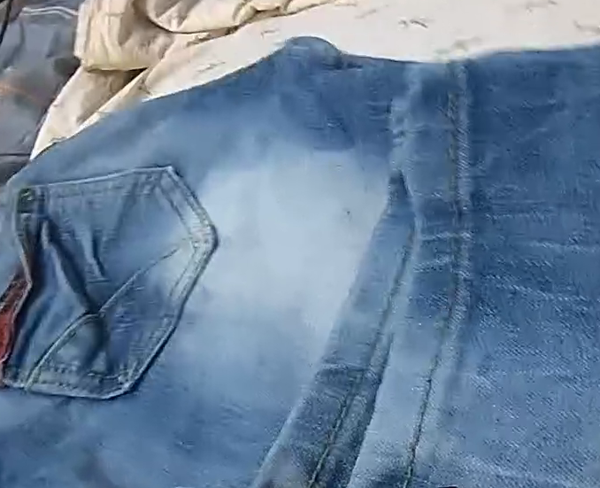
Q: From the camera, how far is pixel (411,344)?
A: From the viewpoint of this photo, pixel (411,344) is 13.8 cm away.
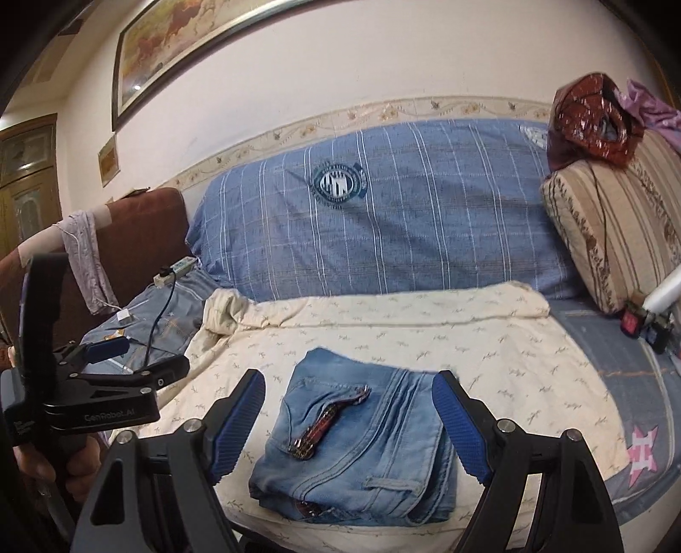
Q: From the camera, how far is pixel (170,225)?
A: From the viewpoint of this photo, pixel (170,225) is 96.6 cm away.
